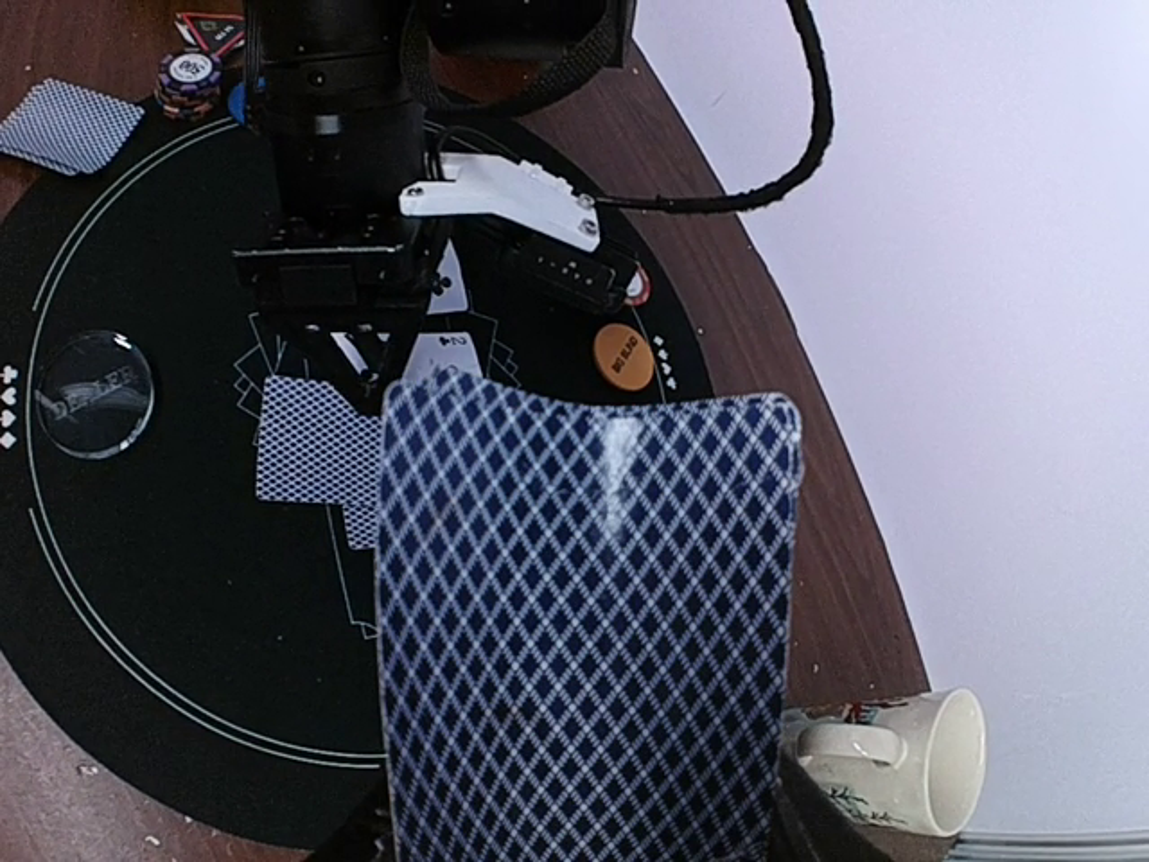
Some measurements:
Estimate the orange disc's real width, not how big it looks in the image. (Unit: cm) Leave out the unit.
=> 4.7
How far does the camera sit from the orange disc, in cm? Leave out the unit.
=> 40.5
